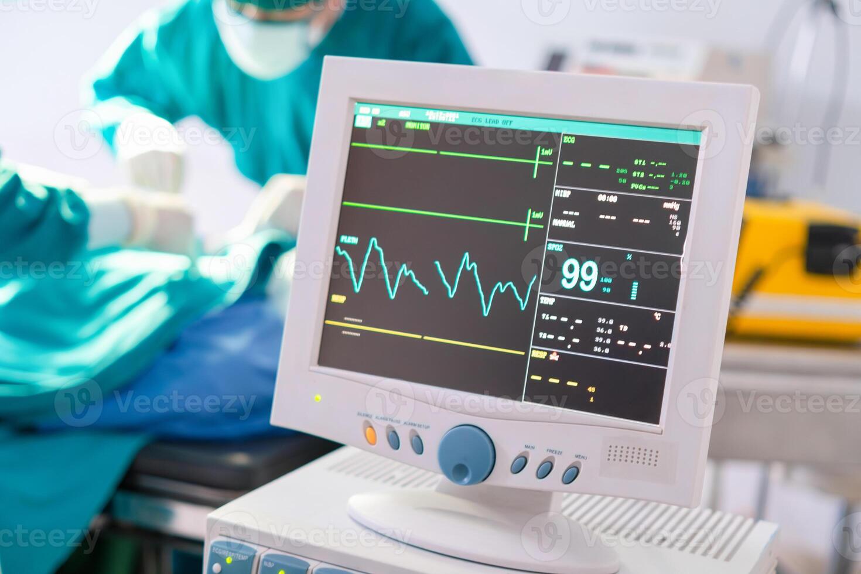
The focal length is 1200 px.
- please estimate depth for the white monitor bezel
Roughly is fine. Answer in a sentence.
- The camera sees the white monitor bezel at a depth of 84 cm.
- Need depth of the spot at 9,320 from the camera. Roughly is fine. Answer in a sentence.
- The distance between the camera and the spot at 9,320 comes out to 113 cm.
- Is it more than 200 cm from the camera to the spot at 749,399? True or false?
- False.
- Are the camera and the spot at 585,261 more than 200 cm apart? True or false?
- False.
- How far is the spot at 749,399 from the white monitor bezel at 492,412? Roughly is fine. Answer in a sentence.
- A straight line from the spot at 749,399 to the white monitor bezel at 492,412 would be 42 cm long.
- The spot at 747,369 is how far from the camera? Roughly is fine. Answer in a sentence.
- Looking through the camera, the spot at 747,369 is about 122 cm away.
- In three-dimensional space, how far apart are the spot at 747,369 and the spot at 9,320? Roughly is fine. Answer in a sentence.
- The direct distance between the spot at 747,369 and the spot at 9,320 works out to 73 cm.
